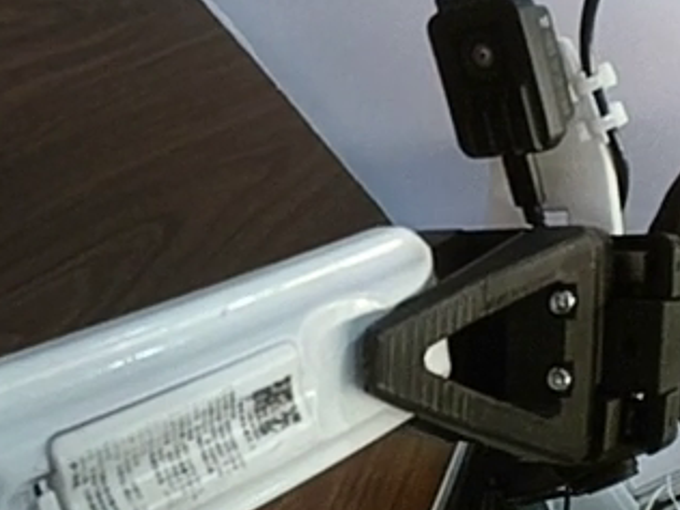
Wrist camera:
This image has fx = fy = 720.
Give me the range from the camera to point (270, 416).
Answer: Roughly 14.2 centimeters.
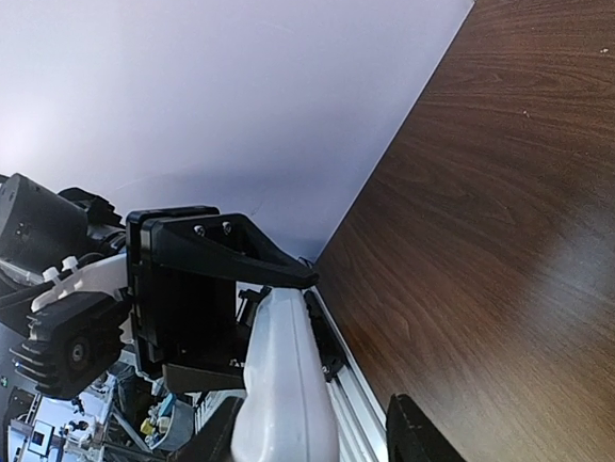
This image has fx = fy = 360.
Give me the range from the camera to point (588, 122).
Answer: Roughly 30.5 centimeters.
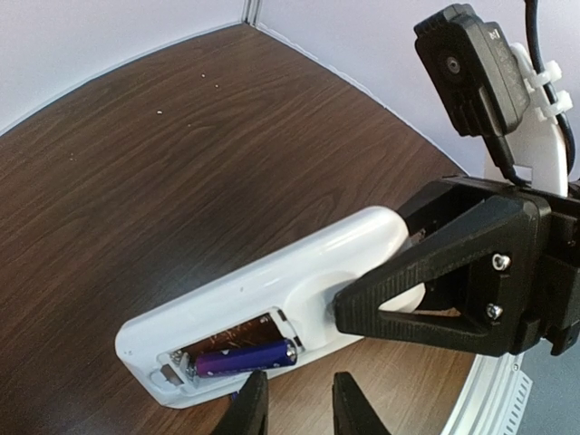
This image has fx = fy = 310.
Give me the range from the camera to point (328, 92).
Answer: Roughly 49.8 centimeters.
